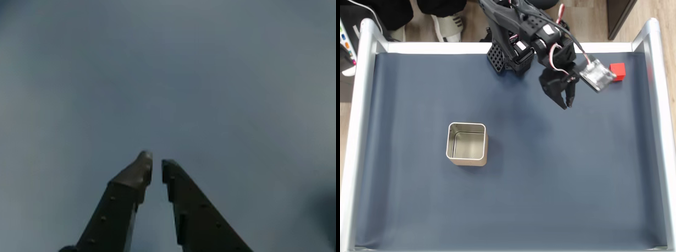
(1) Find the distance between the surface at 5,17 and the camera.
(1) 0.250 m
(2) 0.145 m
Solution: (1)
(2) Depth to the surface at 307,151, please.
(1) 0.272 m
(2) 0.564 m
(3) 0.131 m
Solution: (1)
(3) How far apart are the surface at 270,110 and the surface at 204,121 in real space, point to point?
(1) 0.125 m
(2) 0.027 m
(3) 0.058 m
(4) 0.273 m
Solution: (3)
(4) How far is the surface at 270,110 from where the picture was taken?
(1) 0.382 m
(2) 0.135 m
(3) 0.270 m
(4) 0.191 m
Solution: (3)
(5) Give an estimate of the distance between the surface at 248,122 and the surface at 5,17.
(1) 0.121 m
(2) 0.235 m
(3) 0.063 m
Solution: (2)
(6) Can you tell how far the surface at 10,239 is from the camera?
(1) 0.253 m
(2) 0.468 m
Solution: (1)
